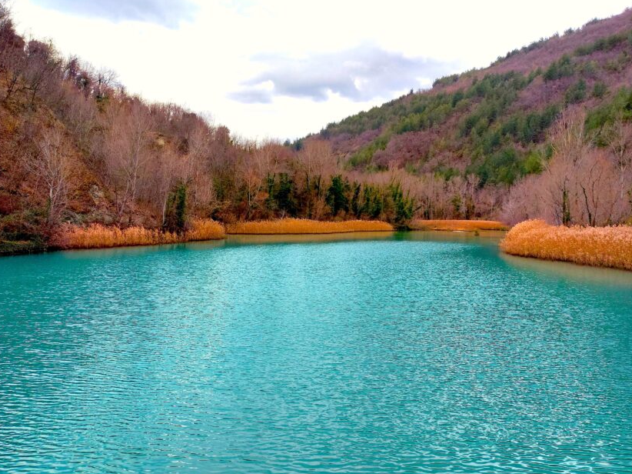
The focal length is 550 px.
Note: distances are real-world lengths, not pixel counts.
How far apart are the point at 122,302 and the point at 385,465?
14.4m

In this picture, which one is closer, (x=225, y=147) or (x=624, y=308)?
(x=624, y=308)

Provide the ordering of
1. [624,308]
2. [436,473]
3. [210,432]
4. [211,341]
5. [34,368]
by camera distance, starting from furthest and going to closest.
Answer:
[624,308]
[211,341]
[34,368]
[210,432]
[436,473]

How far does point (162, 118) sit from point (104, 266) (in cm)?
5395

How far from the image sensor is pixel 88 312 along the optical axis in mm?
17823

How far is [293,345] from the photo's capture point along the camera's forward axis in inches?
552

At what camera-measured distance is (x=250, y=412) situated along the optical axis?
31.5 feet

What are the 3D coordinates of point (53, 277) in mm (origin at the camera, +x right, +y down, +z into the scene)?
(-11940, 1835, 25349)

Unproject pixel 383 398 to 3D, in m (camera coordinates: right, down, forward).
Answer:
(1.26, 3.01, 10.31)

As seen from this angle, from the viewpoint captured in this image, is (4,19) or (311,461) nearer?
(311,461)

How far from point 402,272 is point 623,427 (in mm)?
20473

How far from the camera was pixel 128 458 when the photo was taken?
7.86 meters

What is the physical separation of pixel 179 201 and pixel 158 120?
32.2m

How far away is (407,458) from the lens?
25.6ft

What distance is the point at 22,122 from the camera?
5060 centimetres

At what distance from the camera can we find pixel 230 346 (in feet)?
45.8

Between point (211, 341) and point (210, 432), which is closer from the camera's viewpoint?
point (210, 432)

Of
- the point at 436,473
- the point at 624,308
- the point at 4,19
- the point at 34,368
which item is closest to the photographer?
the point at 436,473

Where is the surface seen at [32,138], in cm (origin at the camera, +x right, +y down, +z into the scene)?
(-2476, -864, 4864)

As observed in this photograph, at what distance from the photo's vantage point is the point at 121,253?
37.0m

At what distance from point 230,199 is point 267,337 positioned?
48.5 m

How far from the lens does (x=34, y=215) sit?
121ft

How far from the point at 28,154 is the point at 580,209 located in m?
45.1
